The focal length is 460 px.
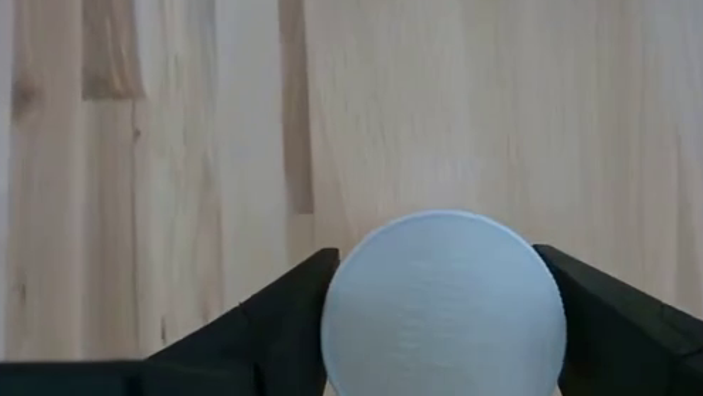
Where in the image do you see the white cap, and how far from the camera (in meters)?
(352, 322), 0.082 meters

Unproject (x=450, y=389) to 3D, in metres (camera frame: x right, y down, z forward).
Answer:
(0.017, 0.034, 0.080)

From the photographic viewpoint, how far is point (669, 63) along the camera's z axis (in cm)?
18.1

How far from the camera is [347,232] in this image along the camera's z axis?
171mm

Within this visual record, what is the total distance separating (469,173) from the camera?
17.4 centimetres

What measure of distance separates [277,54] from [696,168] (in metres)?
0.263

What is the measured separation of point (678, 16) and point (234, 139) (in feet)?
0.863

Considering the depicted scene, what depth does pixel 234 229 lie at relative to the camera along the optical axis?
1.042 ft

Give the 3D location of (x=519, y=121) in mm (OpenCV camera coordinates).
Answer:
(67, -30, 177)

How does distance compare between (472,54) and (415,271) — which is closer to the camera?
(415,271)

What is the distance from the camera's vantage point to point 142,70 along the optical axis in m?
0.327

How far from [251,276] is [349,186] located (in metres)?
0.166

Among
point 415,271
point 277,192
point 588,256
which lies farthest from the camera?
point 277,192

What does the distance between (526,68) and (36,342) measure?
33.0cm

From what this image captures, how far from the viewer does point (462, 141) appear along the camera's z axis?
0.175 meters

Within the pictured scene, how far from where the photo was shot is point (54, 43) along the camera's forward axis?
12.86 inches

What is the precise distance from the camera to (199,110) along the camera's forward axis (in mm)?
325

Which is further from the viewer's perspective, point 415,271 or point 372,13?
point 372,13
